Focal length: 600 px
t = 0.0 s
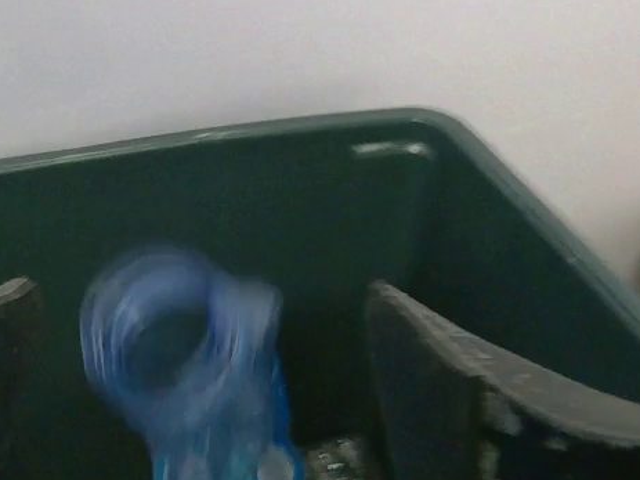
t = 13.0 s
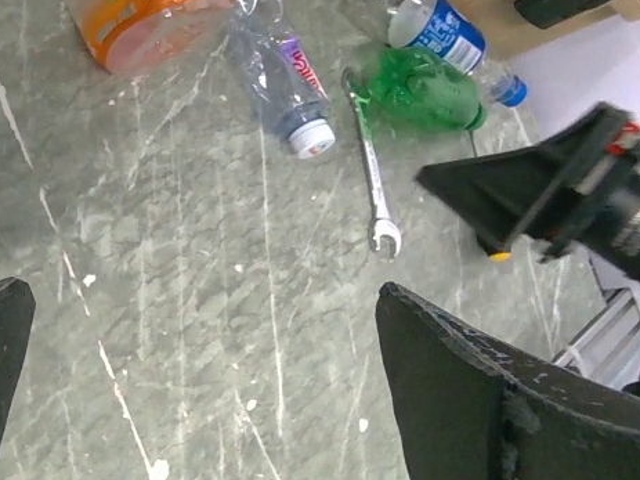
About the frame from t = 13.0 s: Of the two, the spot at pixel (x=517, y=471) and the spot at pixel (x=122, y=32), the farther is the spot at pixel (x=122, y=32).
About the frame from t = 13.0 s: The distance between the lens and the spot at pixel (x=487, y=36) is 63.3 centimetres.
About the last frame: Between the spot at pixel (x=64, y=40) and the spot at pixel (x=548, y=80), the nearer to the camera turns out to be the spot at pixel (x=64, y=40).
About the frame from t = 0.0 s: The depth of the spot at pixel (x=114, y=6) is 24.1 centimetres.
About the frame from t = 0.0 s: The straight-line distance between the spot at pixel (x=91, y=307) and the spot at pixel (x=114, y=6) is 14.1 centimetres.
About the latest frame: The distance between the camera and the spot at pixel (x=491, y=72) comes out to 66.0 centimetres.
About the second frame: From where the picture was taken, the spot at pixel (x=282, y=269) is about 45.4 centimetres away.
